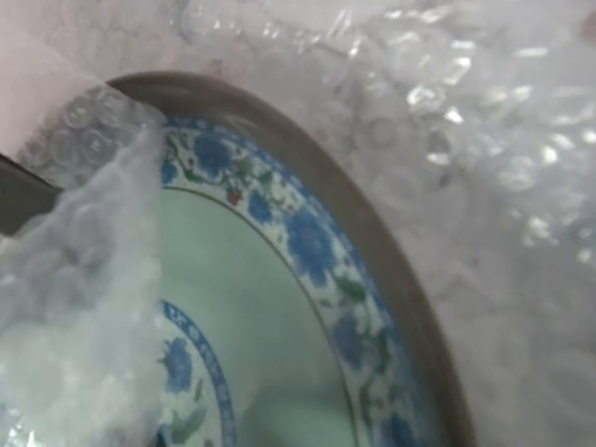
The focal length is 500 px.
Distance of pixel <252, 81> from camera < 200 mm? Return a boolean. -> true
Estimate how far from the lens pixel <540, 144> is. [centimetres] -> 9.8 cm or so.
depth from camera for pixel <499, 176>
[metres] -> About 0.100 m from the camera.
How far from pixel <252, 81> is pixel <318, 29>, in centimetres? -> 1.9 cm
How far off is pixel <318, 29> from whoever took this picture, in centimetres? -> Looks like 11.7 cm.
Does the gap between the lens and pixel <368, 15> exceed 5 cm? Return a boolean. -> true
